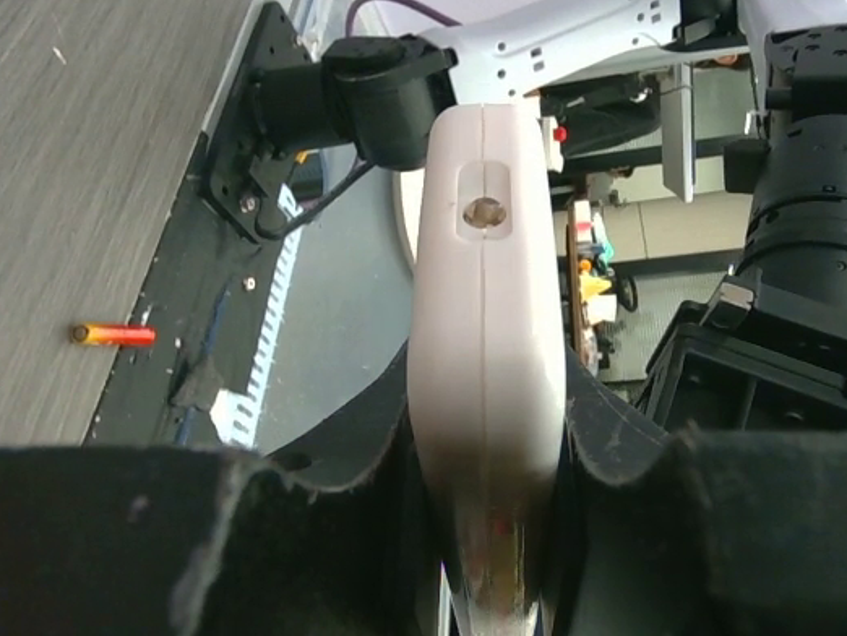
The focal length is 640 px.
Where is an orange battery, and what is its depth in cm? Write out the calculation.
Pixel: (88, 331)
Endpoints: (72, 333), (154, 336)
Size in the image = √((154 − 72)² + (336 − 333)²) = 82 px
Physical size ≈ 4.1 cm
Depth = focal length × physical size ÷ size in the image = 640 × 4.1 ÷ 82 = 32.0 cm
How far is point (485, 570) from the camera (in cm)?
8.4
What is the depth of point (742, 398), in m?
0.18
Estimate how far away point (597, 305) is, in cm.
324.6
